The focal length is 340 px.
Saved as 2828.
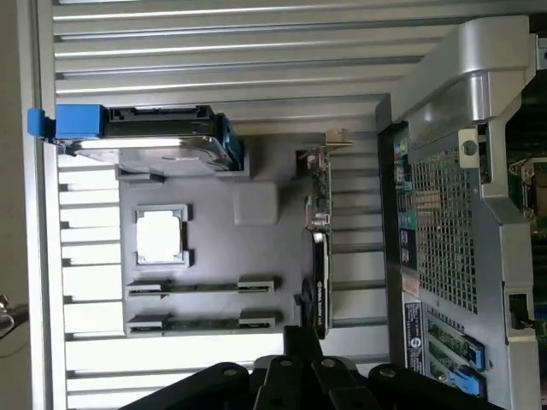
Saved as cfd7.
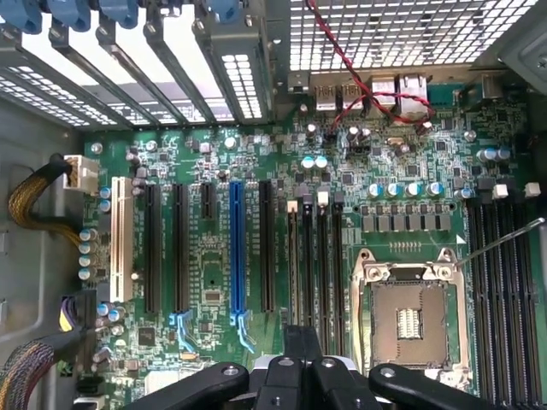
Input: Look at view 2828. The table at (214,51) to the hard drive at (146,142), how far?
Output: Around 0.207 m.
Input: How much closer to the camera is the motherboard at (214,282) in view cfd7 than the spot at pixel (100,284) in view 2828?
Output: 0.118 m.
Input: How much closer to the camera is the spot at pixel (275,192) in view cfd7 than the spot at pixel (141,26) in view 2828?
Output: 0.123 m.
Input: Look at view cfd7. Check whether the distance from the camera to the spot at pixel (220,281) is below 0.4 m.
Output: Yes.
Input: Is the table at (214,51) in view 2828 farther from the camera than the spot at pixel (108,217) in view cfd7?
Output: Yes.
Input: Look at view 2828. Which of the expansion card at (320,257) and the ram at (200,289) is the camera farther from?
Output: The ram.
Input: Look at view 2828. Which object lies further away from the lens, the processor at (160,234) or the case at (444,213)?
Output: The processor.
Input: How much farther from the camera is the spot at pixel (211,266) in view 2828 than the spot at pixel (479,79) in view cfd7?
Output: 0.131 m.
